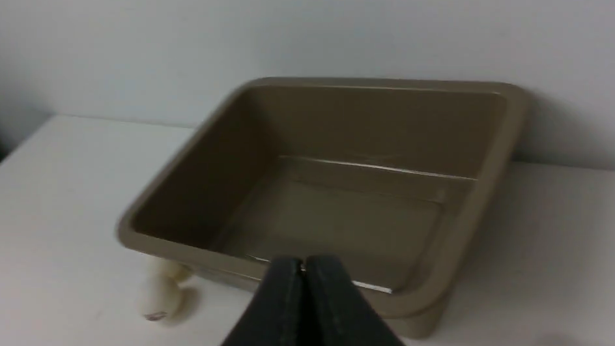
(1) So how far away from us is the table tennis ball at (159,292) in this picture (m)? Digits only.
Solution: 0.520
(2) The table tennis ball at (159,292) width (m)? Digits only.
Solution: 0.041
